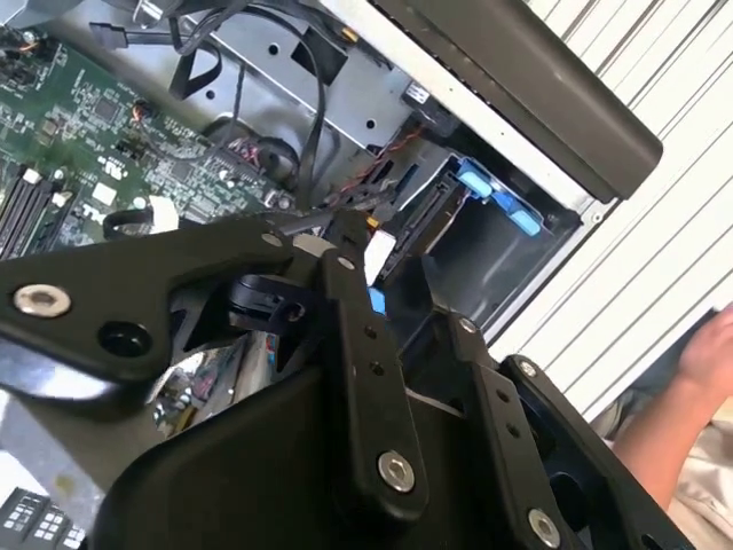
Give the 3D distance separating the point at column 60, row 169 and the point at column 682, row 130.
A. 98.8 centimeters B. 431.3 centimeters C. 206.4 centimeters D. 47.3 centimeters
D
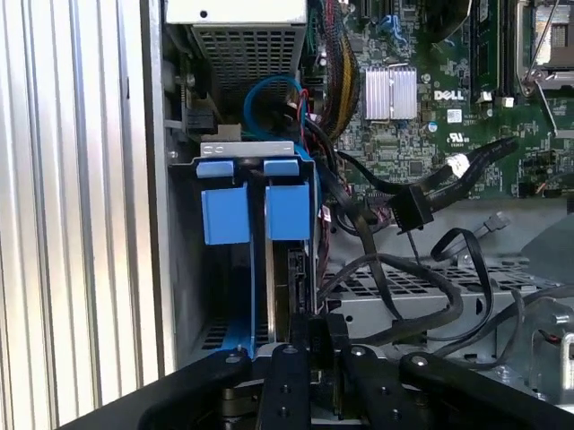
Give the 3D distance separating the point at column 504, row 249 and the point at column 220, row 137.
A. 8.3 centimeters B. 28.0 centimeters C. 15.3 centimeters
B
